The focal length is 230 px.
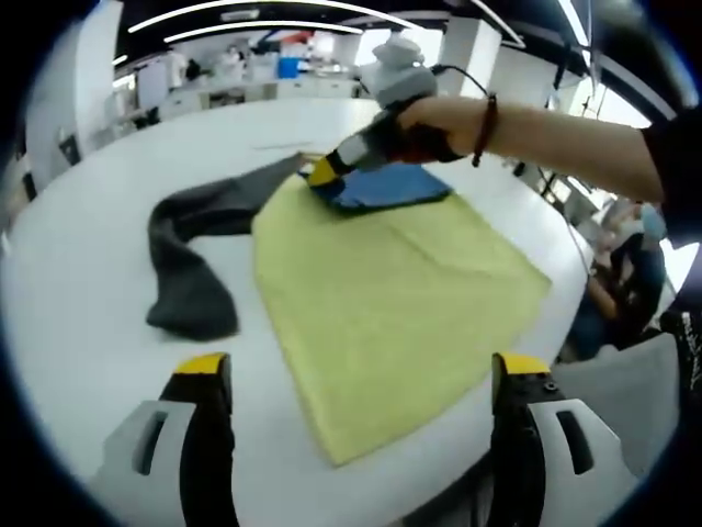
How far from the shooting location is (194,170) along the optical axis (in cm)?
32.8

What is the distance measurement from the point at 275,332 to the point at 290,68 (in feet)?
8.088

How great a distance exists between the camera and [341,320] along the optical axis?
193 millimetres

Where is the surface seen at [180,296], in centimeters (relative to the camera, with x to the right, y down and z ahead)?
(-15.7, 3.3, 15.9)

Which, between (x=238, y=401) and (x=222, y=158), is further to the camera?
(x=222, y=158)

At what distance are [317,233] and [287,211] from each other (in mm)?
54

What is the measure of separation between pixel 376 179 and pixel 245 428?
14.39 inches

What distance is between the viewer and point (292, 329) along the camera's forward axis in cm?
17.9

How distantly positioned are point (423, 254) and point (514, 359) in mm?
186

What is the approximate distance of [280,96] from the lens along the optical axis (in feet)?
5.562

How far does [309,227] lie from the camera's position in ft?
0.860

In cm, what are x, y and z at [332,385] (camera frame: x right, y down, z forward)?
(-1.9, 9.3, 15.3)

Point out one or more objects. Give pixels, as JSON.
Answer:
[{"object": "seated person", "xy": [625, 264]}, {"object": "white table", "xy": [77, 286]}]

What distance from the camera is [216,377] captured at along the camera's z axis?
76 mm

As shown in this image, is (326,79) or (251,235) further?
(326,79)

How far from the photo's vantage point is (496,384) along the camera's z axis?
8.3cm

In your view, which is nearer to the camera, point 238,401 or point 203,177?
point 238,401

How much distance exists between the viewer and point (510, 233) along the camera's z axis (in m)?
0.346
